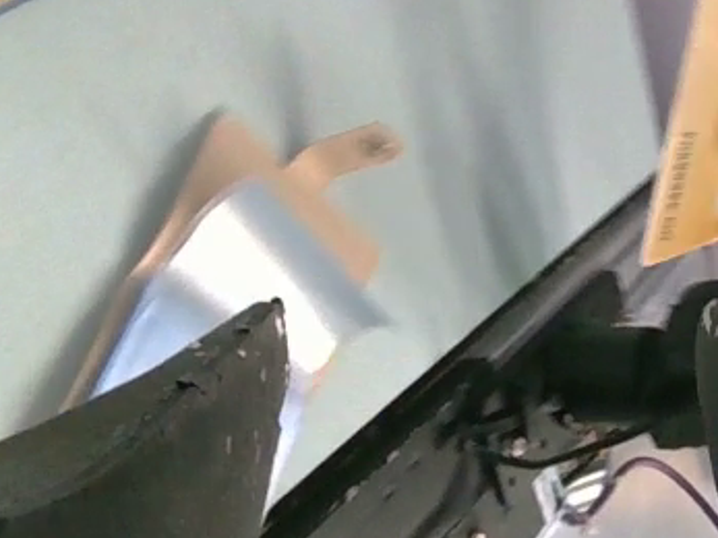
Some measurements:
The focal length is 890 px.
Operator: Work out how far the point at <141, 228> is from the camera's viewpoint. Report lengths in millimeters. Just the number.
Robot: 344
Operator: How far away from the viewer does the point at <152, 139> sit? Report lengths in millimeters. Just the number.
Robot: 348
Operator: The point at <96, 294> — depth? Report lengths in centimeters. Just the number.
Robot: 33.0
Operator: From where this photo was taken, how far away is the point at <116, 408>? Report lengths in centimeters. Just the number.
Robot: 10.5
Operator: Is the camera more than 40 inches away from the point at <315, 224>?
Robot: No
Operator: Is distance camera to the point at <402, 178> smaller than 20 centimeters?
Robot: No
